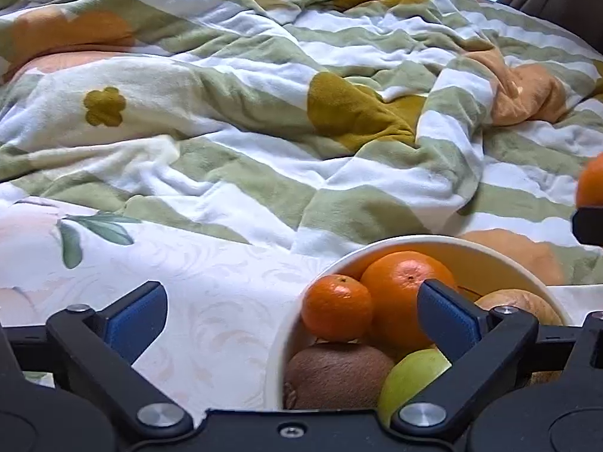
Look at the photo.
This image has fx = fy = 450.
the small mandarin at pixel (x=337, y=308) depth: 0.212 meters
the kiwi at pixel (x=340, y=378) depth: 0.197 meters
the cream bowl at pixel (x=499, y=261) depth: 0.260 meters
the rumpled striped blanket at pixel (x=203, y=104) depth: 0.622 meters
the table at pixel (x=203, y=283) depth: 0.274 meters
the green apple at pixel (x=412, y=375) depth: 0.172 meters
